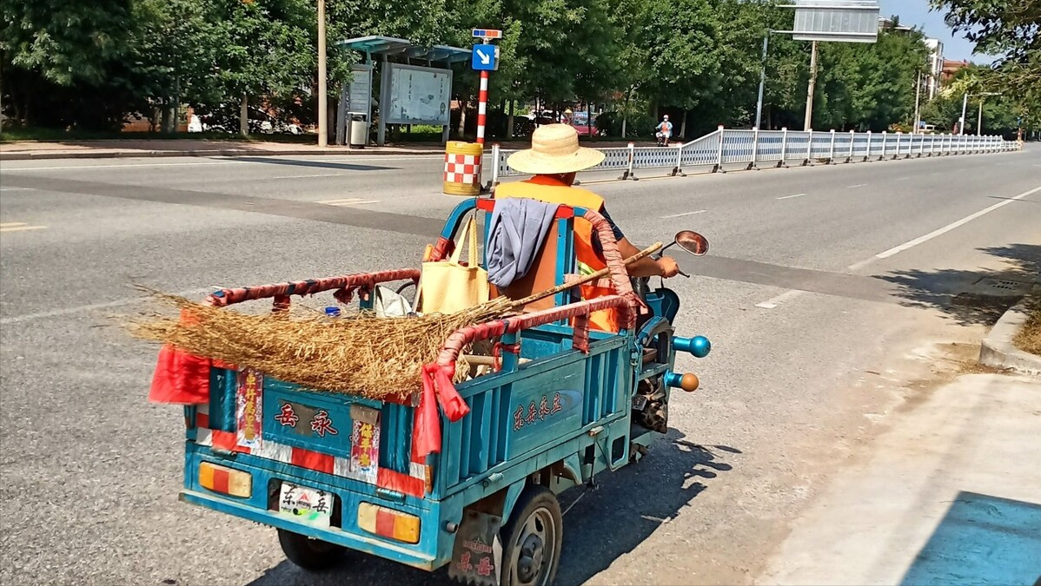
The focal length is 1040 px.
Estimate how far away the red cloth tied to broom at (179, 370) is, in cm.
354.7
